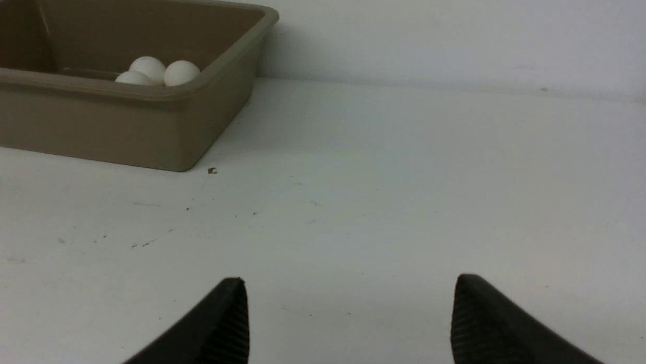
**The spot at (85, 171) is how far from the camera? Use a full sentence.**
Looking through the camera, the spot at (85, 171) is about 42.7 centimeters away.

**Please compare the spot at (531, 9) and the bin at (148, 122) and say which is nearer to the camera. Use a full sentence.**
Of the two, the spot at (531, 9) and the bin at (148, 122), the one nearest the camera is the bin at (148, 122).

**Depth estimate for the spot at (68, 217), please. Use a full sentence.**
Relative to the camera, the spot at (68, 217) sits at a depth of 37.7 centimeters.

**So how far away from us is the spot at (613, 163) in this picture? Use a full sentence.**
The distance between the lens and the spot at (613, 163) is 44.5 centimeters.

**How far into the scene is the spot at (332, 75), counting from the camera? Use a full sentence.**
The spot at (332, 75) lies at roughly 59.4 centimeters from the camera.

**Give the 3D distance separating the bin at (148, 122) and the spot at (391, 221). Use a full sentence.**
distance from the bin at (148, 122) to the spot at (391, 221) is roughly 20.8 centimeters

